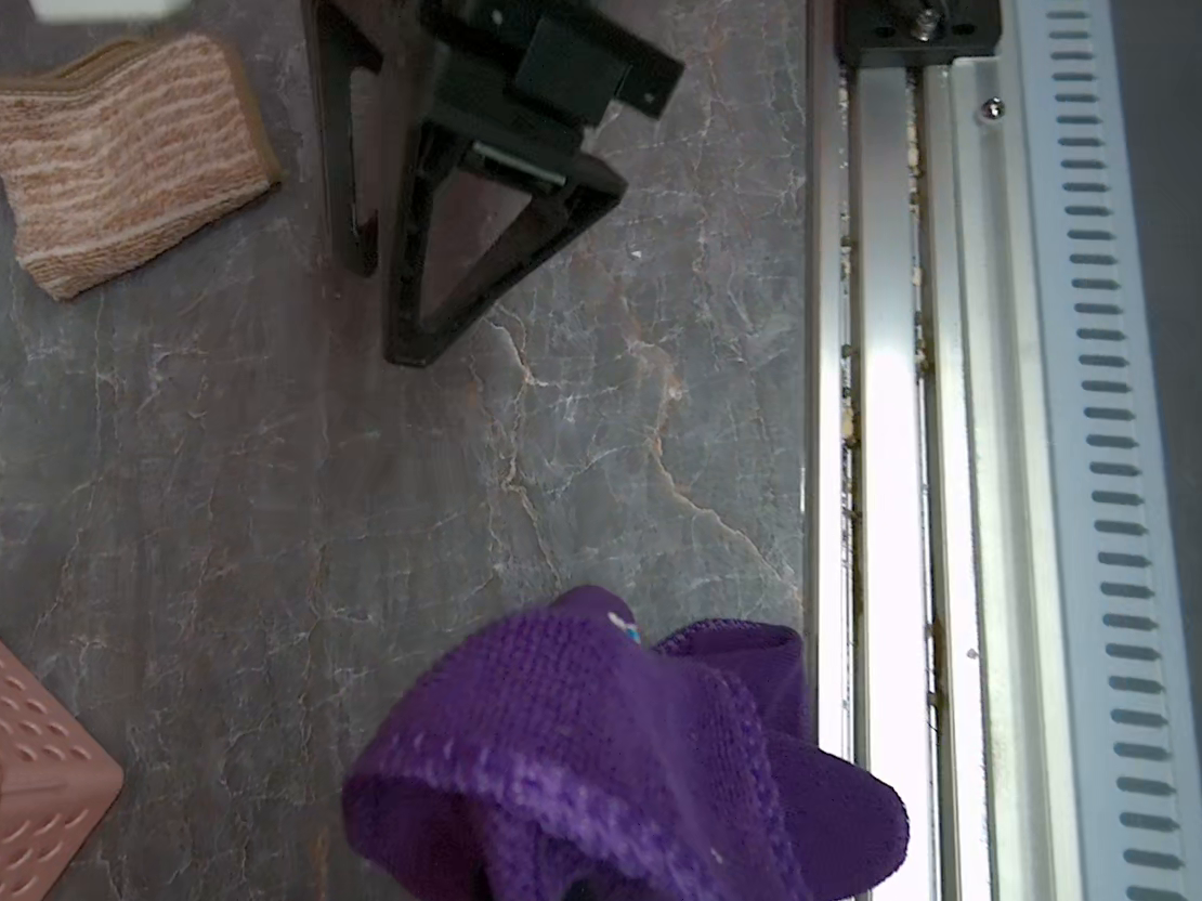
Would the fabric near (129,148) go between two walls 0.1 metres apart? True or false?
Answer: false
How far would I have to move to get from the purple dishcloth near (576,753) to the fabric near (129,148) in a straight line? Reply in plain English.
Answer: As the crow flies, the purple dishcloth near (576,753) to the fabric near (129,148) is 0.417 metres.
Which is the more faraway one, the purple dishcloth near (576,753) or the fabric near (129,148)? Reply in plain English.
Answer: Comparing the fabric near (129,148) and the purple dishcloth near (576,753), the more distant object is the fabric.
